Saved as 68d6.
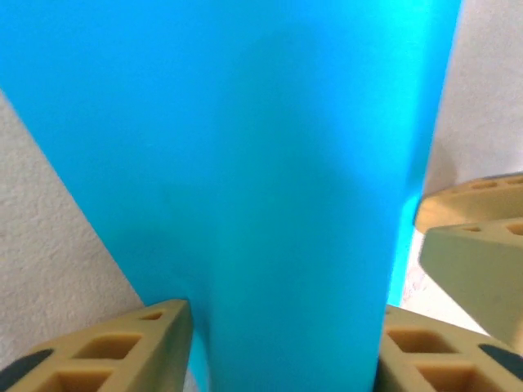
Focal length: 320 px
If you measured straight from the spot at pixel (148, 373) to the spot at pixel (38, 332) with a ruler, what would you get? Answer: 0.036 m
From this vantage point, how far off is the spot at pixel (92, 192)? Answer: 0.072 m
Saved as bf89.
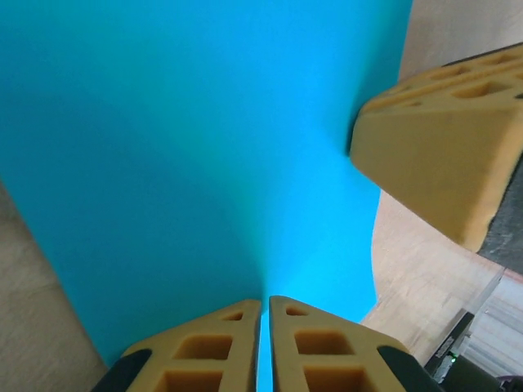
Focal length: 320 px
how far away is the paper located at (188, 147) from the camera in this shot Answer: 0.059 m
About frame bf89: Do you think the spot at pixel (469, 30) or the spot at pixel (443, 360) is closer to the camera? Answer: The spot at pixel (469, 30)
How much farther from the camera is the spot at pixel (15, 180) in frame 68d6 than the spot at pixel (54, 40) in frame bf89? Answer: 0.025 m
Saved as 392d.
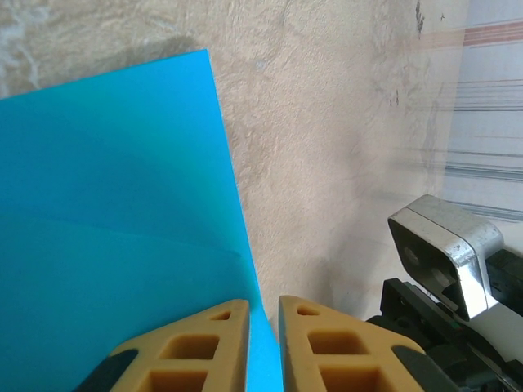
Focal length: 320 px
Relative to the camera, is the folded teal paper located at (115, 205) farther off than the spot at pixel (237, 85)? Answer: No
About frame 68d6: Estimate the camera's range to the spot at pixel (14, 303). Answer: 0.073 m
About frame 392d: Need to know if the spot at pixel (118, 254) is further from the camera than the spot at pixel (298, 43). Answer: No
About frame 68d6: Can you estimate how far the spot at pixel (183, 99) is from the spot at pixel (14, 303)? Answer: 0.061 m
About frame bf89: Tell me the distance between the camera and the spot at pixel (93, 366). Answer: 0.062 m
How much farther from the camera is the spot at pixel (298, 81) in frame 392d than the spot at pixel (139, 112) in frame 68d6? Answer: 0.046 m
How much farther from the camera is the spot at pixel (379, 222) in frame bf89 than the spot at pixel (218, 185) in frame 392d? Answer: 0.041 m
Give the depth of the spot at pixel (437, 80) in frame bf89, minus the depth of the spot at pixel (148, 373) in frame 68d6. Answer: 0.022 m
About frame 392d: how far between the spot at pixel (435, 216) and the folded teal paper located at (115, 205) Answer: 0.127 m
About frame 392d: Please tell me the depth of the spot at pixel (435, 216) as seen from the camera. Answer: 0.136 m
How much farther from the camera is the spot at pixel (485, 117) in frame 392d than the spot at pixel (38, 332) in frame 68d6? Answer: 0.441 m
